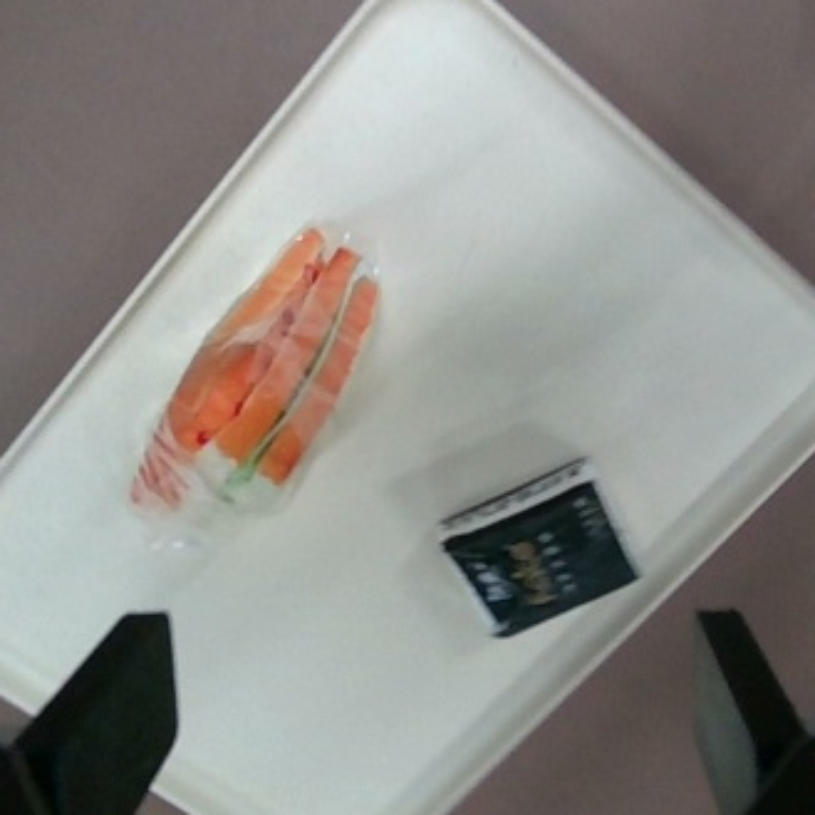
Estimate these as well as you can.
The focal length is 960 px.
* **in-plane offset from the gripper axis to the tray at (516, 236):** right by 0.015 m and up by 0.048 m
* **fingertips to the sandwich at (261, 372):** 0.187 m
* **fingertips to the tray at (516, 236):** 0.256 m
